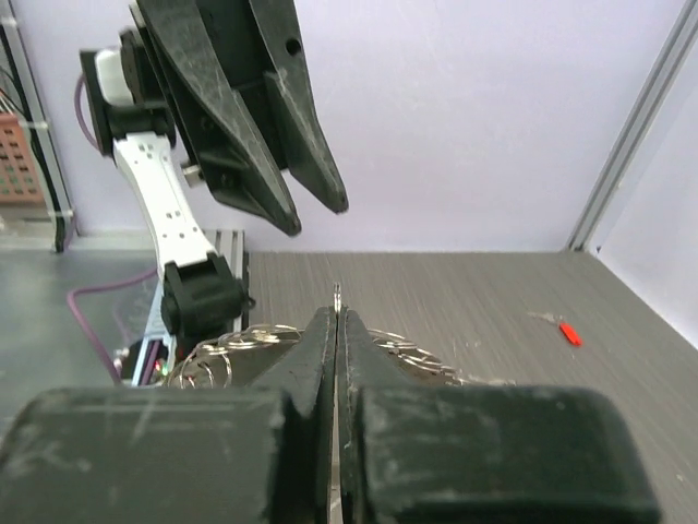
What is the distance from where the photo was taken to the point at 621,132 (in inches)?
31.79

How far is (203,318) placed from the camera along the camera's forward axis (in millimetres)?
453

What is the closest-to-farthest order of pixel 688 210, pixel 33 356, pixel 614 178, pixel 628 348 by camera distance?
pixel 33 356 → pixel 628 348 → pixel 688 210 → pixel 614 178

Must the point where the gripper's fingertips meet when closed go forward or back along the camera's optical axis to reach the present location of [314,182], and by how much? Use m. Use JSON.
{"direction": "forward", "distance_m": 0.054}

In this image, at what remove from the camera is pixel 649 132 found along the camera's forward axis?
77.5cm

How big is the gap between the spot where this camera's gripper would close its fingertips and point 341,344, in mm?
41

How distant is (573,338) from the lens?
0.66m

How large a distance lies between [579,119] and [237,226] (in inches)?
25.93

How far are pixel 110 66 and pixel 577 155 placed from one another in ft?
2.61

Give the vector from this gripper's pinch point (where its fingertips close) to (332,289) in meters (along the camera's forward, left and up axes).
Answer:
(0.555, 0.016, -0.020)

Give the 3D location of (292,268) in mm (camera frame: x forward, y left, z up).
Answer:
(741, 87, -2)

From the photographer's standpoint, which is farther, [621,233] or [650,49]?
[621,233]

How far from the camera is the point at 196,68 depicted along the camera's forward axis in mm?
183

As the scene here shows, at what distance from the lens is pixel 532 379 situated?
0.59 meters

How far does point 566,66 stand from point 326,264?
53.0 centimetres

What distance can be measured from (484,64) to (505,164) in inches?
7.63

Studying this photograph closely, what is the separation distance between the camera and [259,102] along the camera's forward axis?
21.6 centimetres

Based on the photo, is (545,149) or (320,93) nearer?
(320,93)

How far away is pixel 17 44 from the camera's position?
55.5 centimetres

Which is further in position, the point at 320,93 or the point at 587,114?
the point at 587,114

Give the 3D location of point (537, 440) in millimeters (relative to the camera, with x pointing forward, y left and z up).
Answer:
(32, -15, -13)

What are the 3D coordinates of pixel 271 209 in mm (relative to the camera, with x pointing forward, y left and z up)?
(189, 32, 26)

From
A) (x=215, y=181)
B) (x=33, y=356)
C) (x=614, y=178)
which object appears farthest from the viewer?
(x=614, y=178)

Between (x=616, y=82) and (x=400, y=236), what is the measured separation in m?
0.47

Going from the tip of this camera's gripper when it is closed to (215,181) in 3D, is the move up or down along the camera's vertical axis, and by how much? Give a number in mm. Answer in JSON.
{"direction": "up", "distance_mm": 62}

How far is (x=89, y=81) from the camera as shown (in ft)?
1.58

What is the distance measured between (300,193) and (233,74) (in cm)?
58.1
